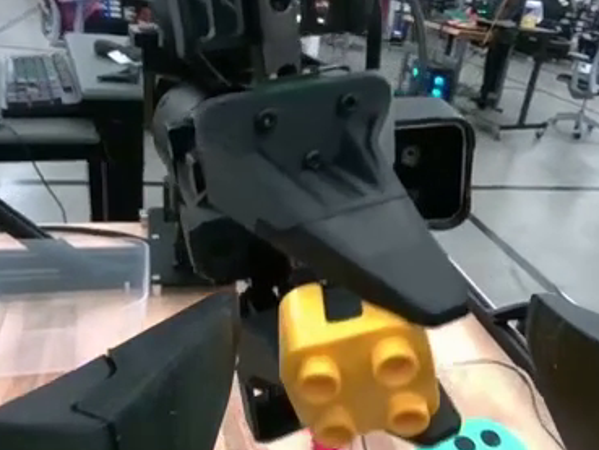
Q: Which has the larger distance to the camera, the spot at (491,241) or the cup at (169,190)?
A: Not visible
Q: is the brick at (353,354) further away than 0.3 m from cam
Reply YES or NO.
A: NO
